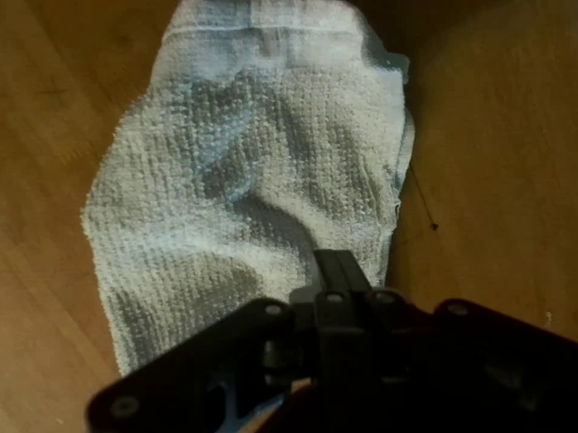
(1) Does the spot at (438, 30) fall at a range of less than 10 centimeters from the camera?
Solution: No
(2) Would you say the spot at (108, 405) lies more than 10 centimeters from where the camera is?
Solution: No
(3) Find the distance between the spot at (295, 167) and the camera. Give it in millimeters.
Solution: 245
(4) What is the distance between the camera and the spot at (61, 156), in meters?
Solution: 0.229
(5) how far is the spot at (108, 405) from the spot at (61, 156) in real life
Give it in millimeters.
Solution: 184
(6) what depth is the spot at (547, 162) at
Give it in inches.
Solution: 12.6
